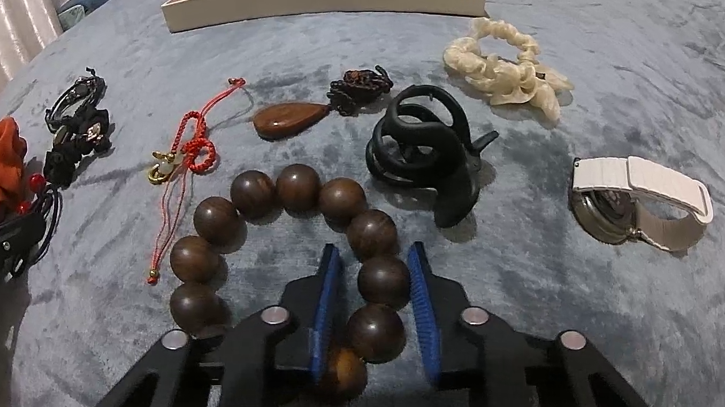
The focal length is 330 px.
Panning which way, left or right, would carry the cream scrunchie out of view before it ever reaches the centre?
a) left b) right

a

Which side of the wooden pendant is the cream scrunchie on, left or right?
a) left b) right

b

